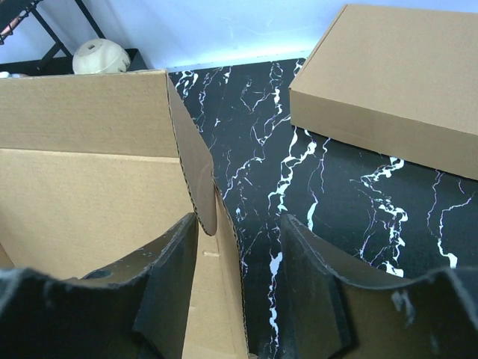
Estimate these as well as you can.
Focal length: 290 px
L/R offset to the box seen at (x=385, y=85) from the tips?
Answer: Right 6.7 inches
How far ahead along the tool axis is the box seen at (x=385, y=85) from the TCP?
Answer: About 8.7 inches
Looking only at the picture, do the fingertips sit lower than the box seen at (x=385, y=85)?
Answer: Yes
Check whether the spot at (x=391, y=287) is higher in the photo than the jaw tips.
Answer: No
